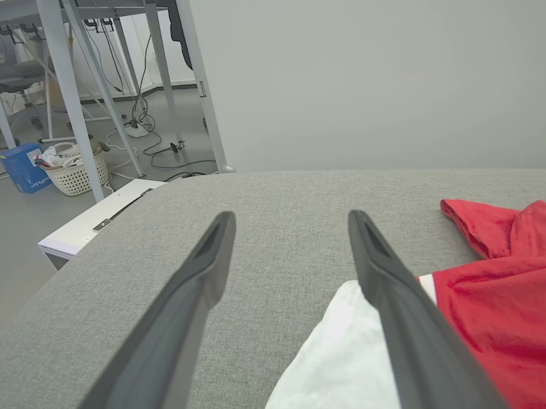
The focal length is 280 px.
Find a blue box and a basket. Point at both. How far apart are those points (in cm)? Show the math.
Blue box: pixel (30, 177), depth ≈ 128.6 cm
Basket: pixel (68, 179), depth ≈ 120.0 cm
Gap in the image plane ≈ 25.7 cm
Depth gap = 128.6 − 120.0 = 8.6 cm
Total distance = √(gap in the image plane² + depth gap²) = √(25.7² + 8.6²) = 27.1 cm
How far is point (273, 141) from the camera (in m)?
0.675
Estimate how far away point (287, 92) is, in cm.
60.1
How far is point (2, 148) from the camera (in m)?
1.955
